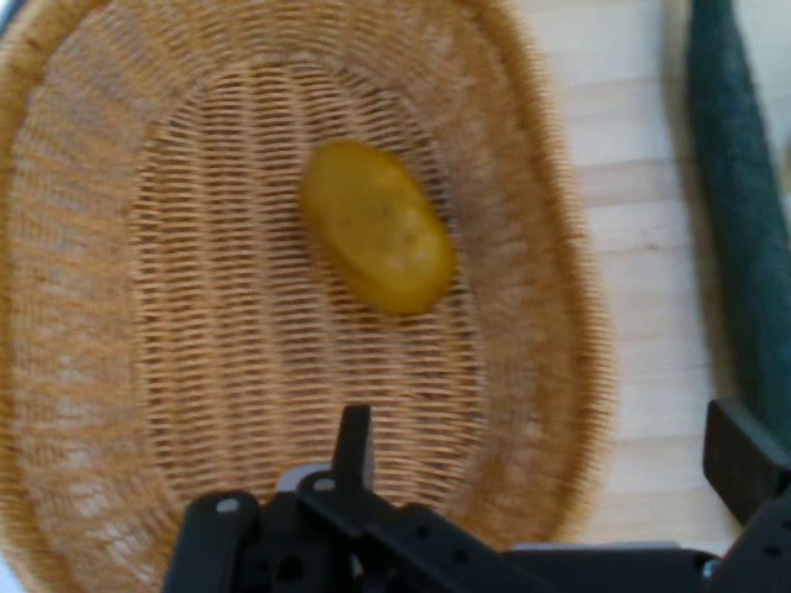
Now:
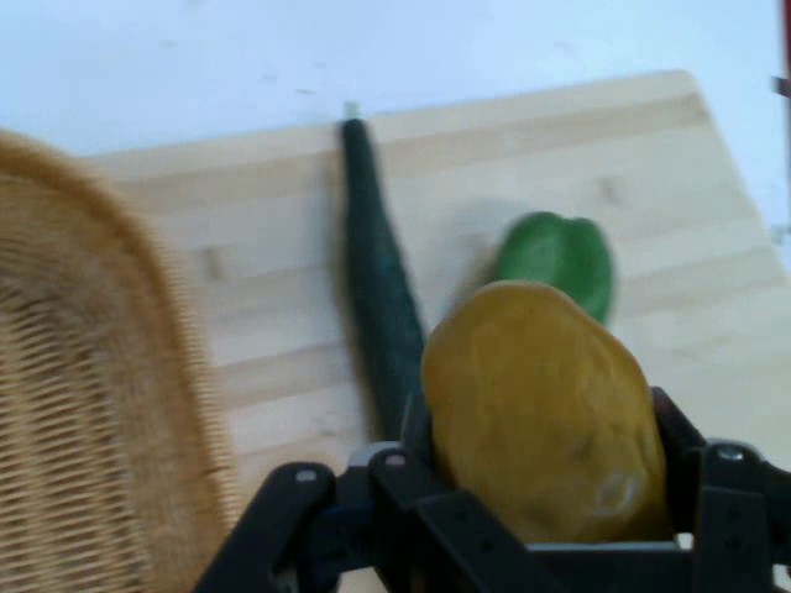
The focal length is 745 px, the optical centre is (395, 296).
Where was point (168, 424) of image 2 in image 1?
[502, 210]
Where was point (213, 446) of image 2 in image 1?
[568, 215]
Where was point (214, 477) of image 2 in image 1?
[569, 243]
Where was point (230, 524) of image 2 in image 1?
[585, 287]
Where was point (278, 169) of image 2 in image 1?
out of view
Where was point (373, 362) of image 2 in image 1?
[713, 175]
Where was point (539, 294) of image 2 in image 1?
out of view
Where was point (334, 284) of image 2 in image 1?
[668, 99]
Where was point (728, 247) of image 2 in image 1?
out of view
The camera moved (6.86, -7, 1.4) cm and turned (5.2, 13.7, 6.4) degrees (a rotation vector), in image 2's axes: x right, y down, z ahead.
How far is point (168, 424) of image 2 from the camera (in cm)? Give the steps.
In image 1: (502, 210)
Lens distortion: small
Without the rotation = (502, 210) rotated by (-5.2, -13.7, -6.4) degrees = (317, 277)
Shift in x = 317 − 168 = 149 px
Pixels from centre = 317 − 395 = -78 px
Depth = (focal length × move right − pixels from centre × move ahead) / shift = (745 × 6.86 − (-78) × 1.4) / 149 = (5110.7 − (-109.2)) / 149 = 5219.9 / 149 = 35.0 cm
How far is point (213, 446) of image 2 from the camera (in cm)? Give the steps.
In image 1: (568, 215)
Lens distortion: small
Without the rotation = (568, 215) rotated by (-5.2, -13.7, -6.4) degrees = (381, 276)
Shift in y = 276 − 446 = -170 px
Pixels from centre = 276 − 296 = -20 px
Depth = (focal length × move down − pixels from centre × move ahead) / shift = (745 × (-7) − (-20) × 1.4) / (-170) = (-5215 − (-28)) / (-170) = -5187 / (-170) = 30.5 cm
